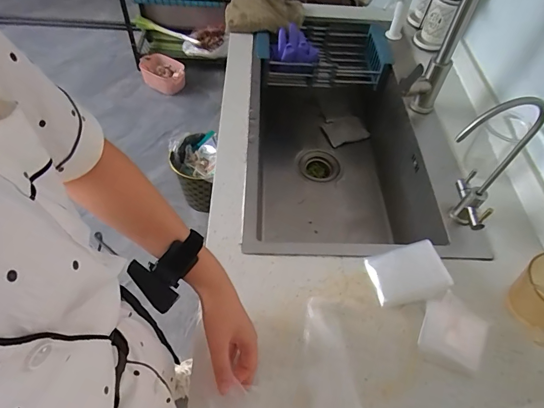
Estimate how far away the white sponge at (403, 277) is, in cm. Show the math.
Edge pixels: (374, 287), (443, 264)
Actual size ≈ 11.5 cm
Apparent size = √((443 - 374)² + (287 - 264)²) = 73 px
Focal length ≈ 370 px
Depth = focal length × actual size / apparent size = 370 × 11.5 / 73 = 58.3 cm
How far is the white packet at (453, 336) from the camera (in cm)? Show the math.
Edge pixels: (453, 293), (434, 360)
Actual size ≈ 9.9 cm
Apparent size = √((453 - 434)² + (360 - 293)²) = 70 px
Depth = focal length × actual size / apparent size = 370 × 9.9 / 70 = 52.3 cm
